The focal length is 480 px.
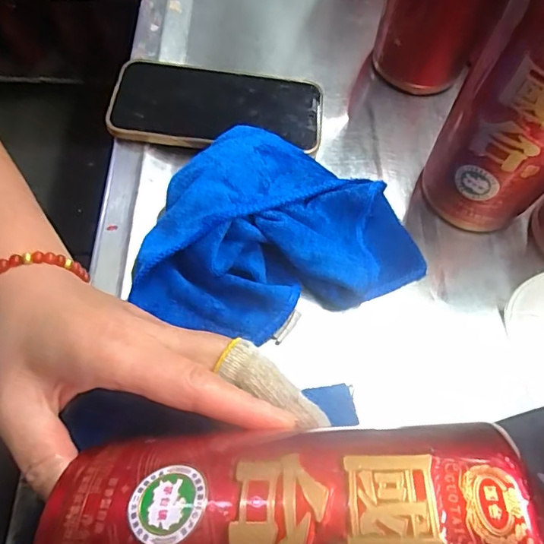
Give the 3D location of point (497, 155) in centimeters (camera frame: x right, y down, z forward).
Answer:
(12.9, -6.7, 27.8)

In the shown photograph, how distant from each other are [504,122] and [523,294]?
0.11m

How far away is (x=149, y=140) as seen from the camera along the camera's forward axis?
35.8 cm

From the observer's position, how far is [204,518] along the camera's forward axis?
0.16 metres

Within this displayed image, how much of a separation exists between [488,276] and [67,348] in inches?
10.77

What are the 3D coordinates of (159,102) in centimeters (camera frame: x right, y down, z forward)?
(-8.6, -12.9, 36.8)

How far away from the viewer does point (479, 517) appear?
0.14 metres

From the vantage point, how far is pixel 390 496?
0.15 meters

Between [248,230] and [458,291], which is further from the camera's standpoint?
[458,291]

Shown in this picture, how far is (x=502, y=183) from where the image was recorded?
0.29 meters

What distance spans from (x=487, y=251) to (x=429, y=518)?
24.7 centimetres

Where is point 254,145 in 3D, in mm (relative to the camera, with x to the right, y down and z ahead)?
(-11, -83, 318)

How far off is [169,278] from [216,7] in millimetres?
281

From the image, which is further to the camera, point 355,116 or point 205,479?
point 355,116

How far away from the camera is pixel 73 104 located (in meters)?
1.18

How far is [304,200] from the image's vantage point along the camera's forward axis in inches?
12.42

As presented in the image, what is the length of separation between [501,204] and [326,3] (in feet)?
0.90

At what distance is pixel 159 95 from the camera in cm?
37.1

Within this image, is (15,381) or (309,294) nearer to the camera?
(15,381)

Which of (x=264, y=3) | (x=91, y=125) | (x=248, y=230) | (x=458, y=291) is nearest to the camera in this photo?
(x=248, y=230)

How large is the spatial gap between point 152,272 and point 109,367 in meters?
0.12

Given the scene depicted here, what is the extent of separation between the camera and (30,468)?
0.642ft

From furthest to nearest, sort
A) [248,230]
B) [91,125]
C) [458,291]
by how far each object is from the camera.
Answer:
[91,125]
[458,291]
[248,230]
